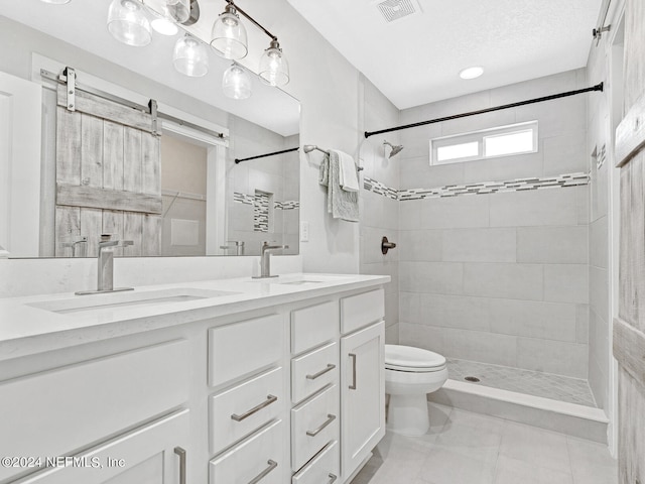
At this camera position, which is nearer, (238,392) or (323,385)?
(238,392)

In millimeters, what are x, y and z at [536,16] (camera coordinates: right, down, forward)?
(1291, -1358, 2121)

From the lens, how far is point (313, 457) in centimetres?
122

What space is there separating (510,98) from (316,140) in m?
1.84

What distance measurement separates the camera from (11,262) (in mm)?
982

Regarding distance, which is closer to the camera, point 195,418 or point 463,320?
point 195,418

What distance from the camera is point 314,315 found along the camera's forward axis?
48.4 inches

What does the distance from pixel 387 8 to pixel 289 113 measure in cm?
85

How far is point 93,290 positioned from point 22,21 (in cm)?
81

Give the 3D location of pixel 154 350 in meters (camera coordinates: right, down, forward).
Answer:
(-0.34, 0.22, 0.72)

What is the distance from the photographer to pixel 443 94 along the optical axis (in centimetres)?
313

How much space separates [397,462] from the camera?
1792mm

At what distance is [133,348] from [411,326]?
2.94 m

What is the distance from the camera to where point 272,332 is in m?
1.04

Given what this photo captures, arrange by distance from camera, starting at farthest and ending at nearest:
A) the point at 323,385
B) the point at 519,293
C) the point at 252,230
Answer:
the point at 519,293 > the point at 252,230 > the point at 323,385

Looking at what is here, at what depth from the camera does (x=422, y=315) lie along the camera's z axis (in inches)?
128

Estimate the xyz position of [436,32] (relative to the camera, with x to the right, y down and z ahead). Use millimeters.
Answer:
(741, -1355, 2279)

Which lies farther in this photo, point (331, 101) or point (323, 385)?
point (331, 101)

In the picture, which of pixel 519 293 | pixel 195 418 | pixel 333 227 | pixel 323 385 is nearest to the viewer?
pixel 195 418

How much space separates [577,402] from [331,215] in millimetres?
1938

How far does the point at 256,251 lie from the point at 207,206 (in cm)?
37

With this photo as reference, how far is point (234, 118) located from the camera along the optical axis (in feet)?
5.59

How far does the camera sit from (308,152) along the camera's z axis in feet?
6.98
